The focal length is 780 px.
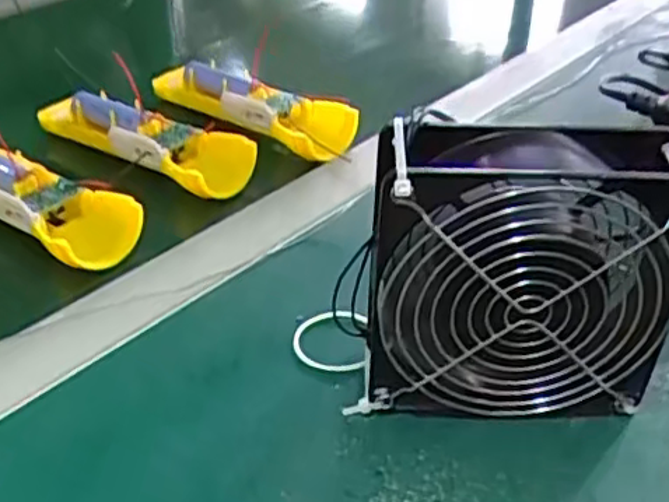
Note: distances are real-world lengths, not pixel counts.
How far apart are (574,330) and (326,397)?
113 mm

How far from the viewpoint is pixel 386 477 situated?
1.034ft

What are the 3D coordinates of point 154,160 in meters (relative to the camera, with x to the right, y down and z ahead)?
(-0.109, -0.055, 0.481)

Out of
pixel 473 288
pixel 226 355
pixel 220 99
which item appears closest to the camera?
pixel 473 288

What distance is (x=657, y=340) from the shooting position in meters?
0.314

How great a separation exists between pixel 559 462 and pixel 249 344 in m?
0.151

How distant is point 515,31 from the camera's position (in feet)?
2.246

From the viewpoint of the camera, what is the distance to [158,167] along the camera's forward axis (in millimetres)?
483

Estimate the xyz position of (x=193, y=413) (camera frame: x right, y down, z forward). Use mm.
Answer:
(-62, 71, 344)

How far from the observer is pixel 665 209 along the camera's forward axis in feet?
0.898

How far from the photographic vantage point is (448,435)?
0.333m

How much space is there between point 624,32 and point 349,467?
1.648 feet

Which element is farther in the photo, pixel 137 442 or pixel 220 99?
pixel 220 99

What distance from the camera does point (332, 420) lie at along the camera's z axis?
1.111 ft

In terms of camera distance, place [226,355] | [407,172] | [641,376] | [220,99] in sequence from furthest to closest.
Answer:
[220,99]
[226,355]
[641,376]
[407,172]

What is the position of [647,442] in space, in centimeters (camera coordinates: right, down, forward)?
(13.4, 8.2, 32.6)

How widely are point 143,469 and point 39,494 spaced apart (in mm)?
40

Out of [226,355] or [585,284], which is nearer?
[585,284]

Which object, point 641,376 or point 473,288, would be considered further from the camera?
point 641,376

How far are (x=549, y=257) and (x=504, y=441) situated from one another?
0.093 meters

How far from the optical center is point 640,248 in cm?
28.1

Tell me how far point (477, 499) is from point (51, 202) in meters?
0.281

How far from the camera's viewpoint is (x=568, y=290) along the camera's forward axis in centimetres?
29.3
